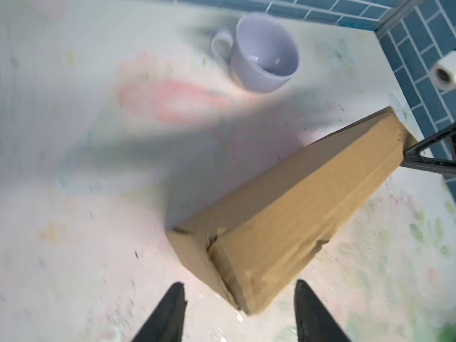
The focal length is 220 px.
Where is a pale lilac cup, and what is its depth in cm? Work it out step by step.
Pixel: (263, 53)
Edge pixels: (231, 75), (287, 31)
Apparent size = sqrt((287 - 231)**2 + (75 - 31)**2) = 71 px
Real size ~ 12.5 cm
Distance from the camera = focal length * real size / apparent size = 220 * 12.5 / 71 = 38.7 cm
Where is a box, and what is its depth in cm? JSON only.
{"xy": [289, 206], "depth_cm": 17.4}
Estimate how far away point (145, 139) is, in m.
0.309
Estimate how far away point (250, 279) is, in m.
0.141
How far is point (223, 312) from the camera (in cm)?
28.4
